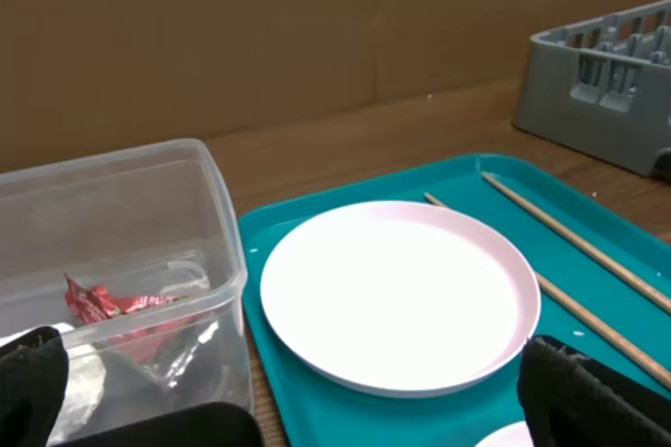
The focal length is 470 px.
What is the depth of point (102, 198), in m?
0.355
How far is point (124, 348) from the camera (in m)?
0.250
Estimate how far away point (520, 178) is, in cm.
45.6
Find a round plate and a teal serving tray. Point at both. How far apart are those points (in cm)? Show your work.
Round plate: pixel (402, 291), depth ≈ 34.0 cm
Teal serving tray: pixel (334, 417), depth ≈ 26.7 cm
Offset across the image ≈ 7.8 cm
Depth offset = 34.0 - 26.7 = 7.3 cm
Total distance = sqrt(offset across the image^2 + depth offset^2) = sqrt(7.8^2 + 7.3^2) = 10.7 cm
